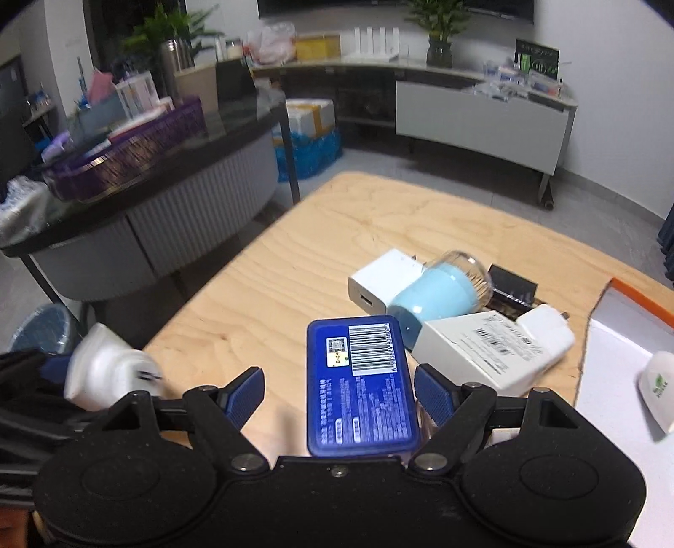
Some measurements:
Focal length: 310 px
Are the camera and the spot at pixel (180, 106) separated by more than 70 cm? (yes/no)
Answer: No.
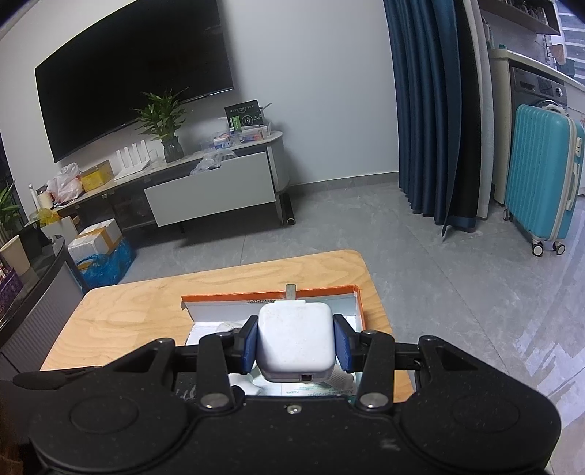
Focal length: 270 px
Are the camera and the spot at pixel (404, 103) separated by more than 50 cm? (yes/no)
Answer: Yes.
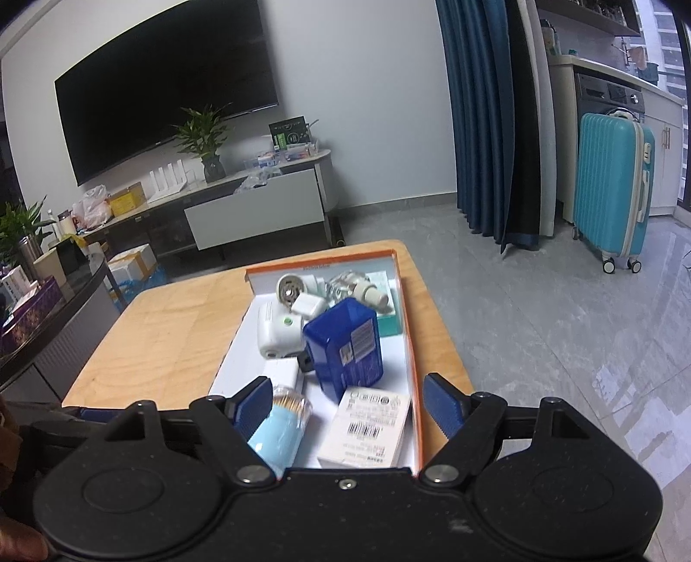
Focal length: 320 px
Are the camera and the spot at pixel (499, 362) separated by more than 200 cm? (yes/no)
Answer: No.
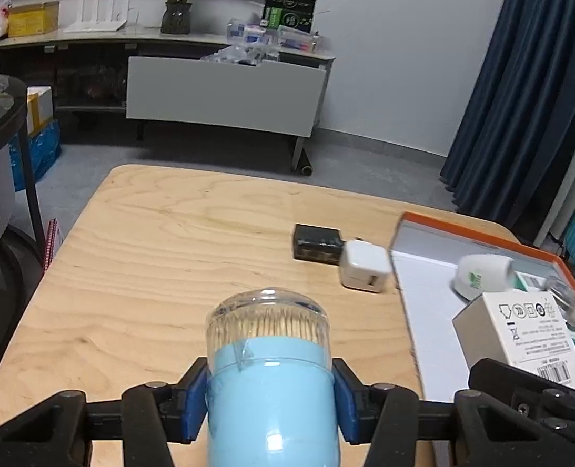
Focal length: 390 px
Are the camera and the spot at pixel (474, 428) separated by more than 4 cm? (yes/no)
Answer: Yes.
